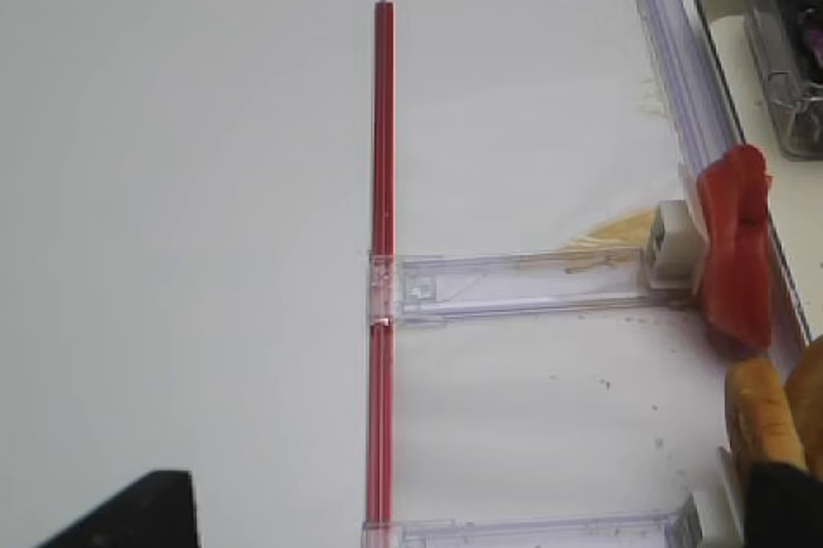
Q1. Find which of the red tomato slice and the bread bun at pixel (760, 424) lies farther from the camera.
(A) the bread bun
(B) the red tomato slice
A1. (B)

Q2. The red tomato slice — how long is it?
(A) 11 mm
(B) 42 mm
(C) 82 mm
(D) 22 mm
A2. (C)

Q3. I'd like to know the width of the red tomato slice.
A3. 23 mm

